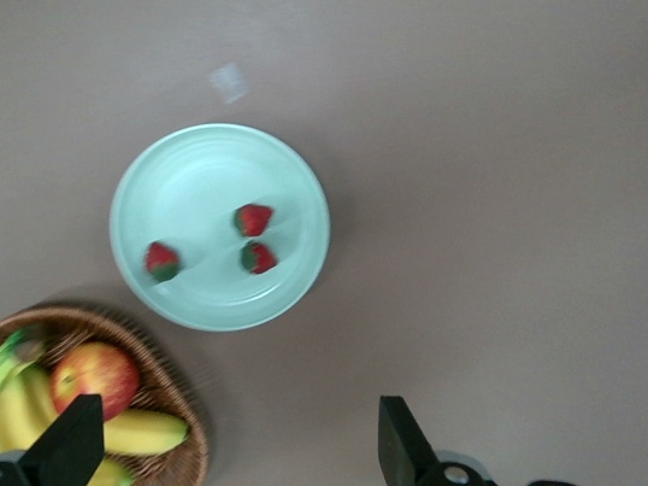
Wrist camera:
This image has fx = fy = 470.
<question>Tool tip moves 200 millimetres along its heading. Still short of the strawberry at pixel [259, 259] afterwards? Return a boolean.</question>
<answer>true</answer>
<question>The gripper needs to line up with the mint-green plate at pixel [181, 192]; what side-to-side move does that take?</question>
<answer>left by 76 millimetres</answer>
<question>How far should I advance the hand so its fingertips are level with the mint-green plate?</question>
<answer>281 millimetres</answer>
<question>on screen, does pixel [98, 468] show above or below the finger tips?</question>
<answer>below</answer>
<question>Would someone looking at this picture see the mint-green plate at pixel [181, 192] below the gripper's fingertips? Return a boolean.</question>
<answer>false</answer>
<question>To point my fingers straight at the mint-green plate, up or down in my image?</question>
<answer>up</answer>
